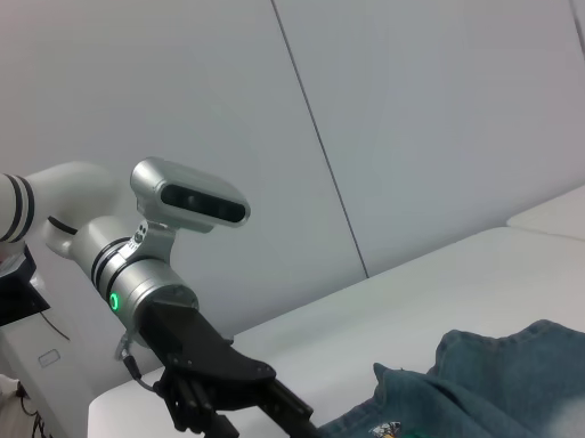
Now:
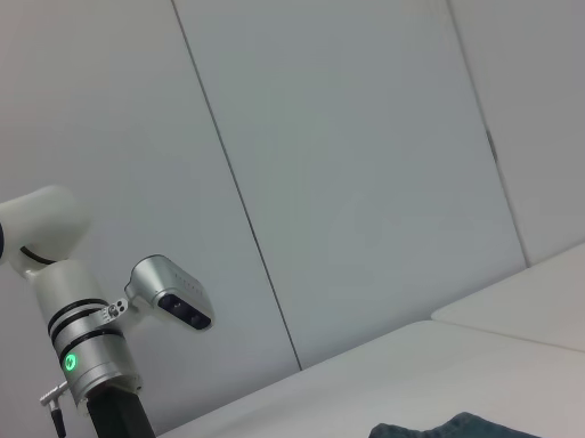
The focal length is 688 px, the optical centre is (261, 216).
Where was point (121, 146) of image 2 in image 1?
[180, 48]
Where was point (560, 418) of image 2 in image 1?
out of view
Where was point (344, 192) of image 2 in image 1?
[415, 92]
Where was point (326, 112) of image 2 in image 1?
[397, 5]
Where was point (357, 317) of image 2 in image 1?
[427, 225]
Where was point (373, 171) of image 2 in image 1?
[447, 69]
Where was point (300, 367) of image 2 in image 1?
[366, 275]
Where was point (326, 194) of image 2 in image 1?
[396, 95]
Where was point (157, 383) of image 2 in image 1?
[223, 290]
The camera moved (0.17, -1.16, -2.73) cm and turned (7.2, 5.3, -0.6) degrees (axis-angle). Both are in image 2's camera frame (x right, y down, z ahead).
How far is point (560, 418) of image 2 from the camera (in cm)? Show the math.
Match in image 1: out of view, so can't triangulate
Estimated depth: about 60.0 cm
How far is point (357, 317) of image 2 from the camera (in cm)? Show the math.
Match in image 1: (427, 225)
Lens distortion: small
With the camera's turn undone = (427, 225) rotated by (-7.2, -5.3, 0.6) degrees = (362, 313)
Shift in x = 362 - 357 = 5 px, too small to triangulate
Estimated depth: about 99.0 cm
